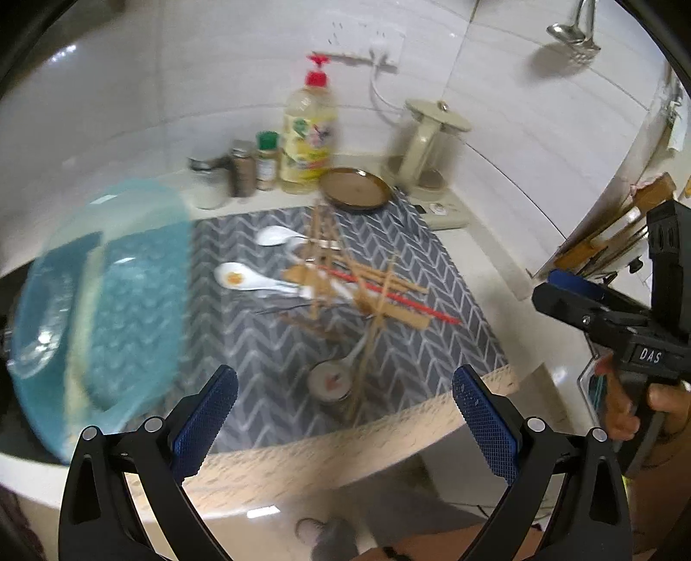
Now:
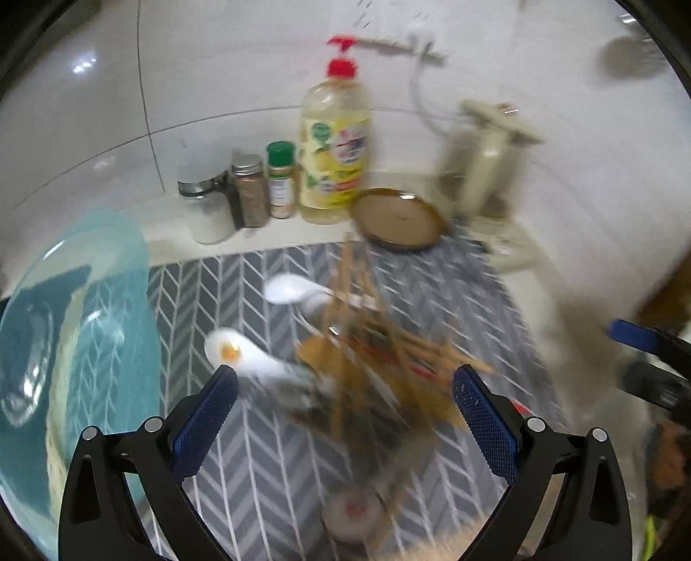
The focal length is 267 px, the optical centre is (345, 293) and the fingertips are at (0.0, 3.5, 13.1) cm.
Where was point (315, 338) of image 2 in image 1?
[296, 266]
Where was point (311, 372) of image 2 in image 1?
[294, 285]
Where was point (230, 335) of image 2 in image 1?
[234, 267]
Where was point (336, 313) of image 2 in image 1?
[310, 250]
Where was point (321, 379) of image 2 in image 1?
[302, 289]
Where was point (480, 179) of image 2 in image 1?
[414, 158]
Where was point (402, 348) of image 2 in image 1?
[359, 274]
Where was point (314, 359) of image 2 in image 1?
[296, 277]
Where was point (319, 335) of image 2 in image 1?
[299, 264]
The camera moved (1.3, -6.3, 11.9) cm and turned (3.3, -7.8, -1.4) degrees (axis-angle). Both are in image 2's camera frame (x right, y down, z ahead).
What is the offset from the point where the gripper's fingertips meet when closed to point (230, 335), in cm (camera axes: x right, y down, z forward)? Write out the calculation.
Same point in image 1: (234, 267)
Lens distortion: too large to triangulate
Estimated depth: about 25.1 cm
Right of the camera: about -11.6 cm
Down from the camera: about 4.3 cm
Offset = (right, down, depth) - fingertips = (-11.6, 4.3, 25.1) - (0.0, 3.5, 13.1) = (-11.6, 0.8, 12.0) cm
Between the fingers? no
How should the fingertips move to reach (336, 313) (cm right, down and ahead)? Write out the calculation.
Same point in image 1: (310, 250)
Lens distortion: small
With the camera's turn undone = (310, 250) rotated by (-3.3, 7.8, 1.4) degrees = (348, 266)
Parallax in y = 266 - 313 = -47 px
Pixels from centre = 266 - 293 = -27 px
Depth = (focal length * move down - pixels from centre * move ahead) / parallax = (267 * (-6.3) - (-27) * 11.9) / (-47) = (-1682.1 - (-321.3)) / (-47) = -1360.8 / (-47) = 29.0 cm
Right of the camera = (x - centre x) * depth / focal length = (336 - 345) * 29.0 / 267 = -1.0 cm
Down from the camera = (y - centre y) * depth / focal length = (313 - 293) * 29.0 / 267 = 2.2 cm
Offset = (right, down, depth) - fingertips = (-1.0, 2.2, 29.0) - (0.0, 3.5, 13.1) = (-1.0, -1.3, 15.9) cm
Between the fingers? no
